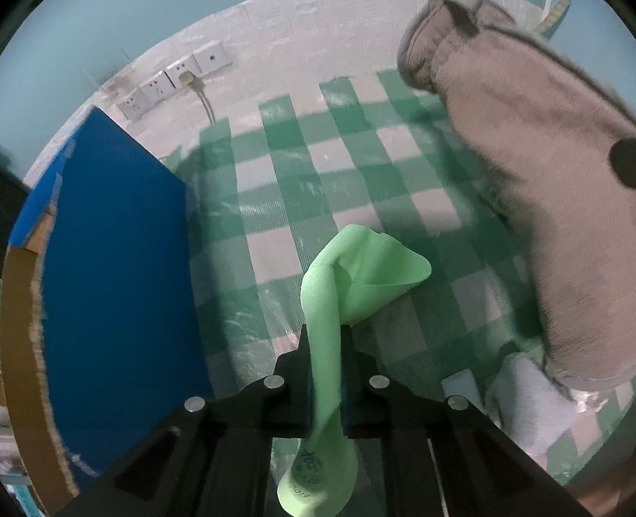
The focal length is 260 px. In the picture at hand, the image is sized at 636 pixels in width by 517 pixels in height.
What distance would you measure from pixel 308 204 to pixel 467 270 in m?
0.118

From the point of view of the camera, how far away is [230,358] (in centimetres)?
13.9

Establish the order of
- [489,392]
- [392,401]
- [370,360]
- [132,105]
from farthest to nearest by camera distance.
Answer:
1. [132,105]
2. [489,392]
3. [370,360]
4. [392,401]

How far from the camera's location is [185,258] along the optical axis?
0.165 meters

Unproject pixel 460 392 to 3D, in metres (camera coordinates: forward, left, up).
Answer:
(0.122, -0.085, -0.080)

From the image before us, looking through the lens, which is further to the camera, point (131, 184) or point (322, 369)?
point (131, 184)

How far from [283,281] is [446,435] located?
123 millimetres

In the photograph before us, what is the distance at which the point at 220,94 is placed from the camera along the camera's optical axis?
1.953 ft

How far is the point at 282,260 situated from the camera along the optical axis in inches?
6.32

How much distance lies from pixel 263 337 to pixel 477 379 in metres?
0.136

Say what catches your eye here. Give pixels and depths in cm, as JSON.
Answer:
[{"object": "bench", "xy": [283, 184], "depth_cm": 18.1}, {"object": "light green sock", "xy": [329, 318], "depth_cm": 9.9}, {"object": "blue cardboard box", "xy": [115, 242], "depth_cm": 10.0}]

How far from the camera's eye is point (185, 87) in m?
0.526

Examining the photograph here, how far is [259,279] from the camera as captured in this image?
155mm

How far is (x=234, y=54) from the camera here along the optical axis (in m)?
0.497

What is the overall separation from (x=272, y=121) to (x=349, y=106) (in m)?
0.068

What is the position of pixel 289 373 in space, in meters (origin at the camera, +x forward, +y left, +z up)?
(0.083, 0.010, -0.040)

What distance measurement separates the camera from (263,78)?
599 millimetres

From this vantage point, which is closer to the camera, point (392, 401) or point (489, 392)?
point (392, 401)
